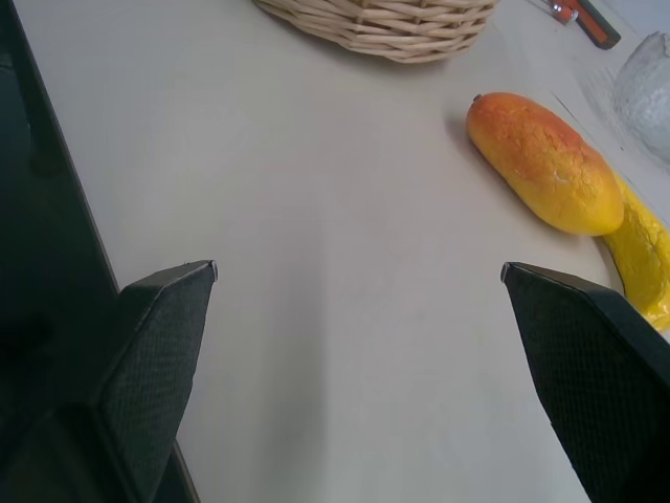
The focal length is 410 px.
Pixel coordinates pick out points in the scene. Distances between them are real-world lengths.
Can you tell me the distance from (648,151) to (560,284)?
15.86 inches

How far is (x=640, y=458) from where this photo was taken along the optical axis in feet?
0.190

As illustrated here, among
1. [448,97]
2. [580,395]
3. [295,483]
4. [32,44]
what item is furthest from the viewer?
[448,97]

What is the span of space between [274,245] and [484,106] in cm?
15.4

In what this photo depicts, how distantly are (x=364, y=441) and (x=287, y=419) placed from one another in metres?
0.030

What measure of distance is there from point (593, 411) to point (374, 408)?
102 mm

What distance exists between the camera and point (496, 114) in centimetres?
23.9

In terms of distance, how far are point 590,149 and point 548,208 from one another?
0.044 m

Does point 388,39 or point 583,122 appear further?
point 583,122

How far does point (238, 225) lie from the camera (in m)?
0.182

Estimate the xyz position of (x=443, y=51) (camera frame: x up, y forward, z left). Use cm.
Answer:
(13.0, 27.0, -7.5)

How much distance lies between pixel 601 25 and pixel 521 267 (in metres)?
0.511

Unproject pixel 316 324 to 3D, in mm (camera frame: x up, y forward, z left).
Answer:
(-30, 171, 5)

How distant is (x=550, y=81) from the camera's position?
0.382 metres

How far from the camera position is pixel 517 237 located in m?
0.247

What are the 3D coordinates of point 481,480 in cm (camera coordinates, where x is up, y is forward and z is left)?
(-8.8, 15.7, -5.8)

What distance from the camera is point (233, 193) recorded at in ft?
0.627

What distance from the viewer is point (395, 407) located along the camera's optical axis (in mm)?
164

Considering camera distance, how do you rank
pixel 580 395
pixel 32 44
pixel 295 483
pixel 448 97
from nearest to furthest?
pixel 580 395, pixel 295 483, pixel 32 44, pixel 448 97

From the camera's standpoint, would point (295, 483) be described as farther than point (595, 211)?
No

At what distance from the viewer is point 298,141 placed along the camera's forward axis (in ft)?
0.737

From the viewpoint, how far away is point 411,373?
17.4cm
